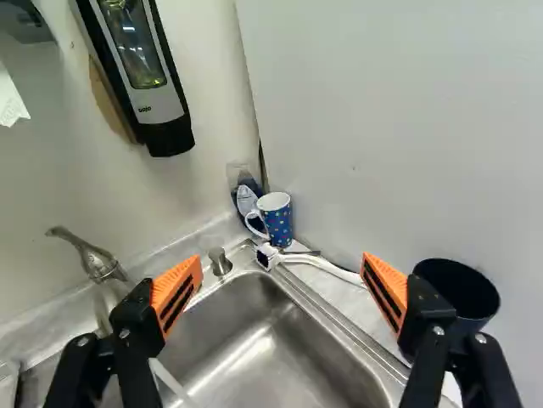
Operator: Range to the surface at (144,226)? Answer in a sentence.
Robot: Its depth is about 488 mm.
Operator: What's the range from the camera to the surface at (159,23)? Answer in a sentence.
Robot: It's 311 mm away.
Operator: Could you check if the surface at (170,71) is closer to the camera than 620 mm? Return a boolean.
Robot: true
Operator: Measure the surface at (159,23) to the surface at (144,226), straight line. Tell me briefly.
Robot: About 401 mm apart.
Operator: The surface at (400,294) — depth? Answer in a sentence.
Robot: It's roughly 124 mm from the lens.
Operator: I need to know which of the surface at (231,358) and the surface at (458,32) is farther from the camera. Answer in a sentence.
Robot: My answer is the surface at (231,358).
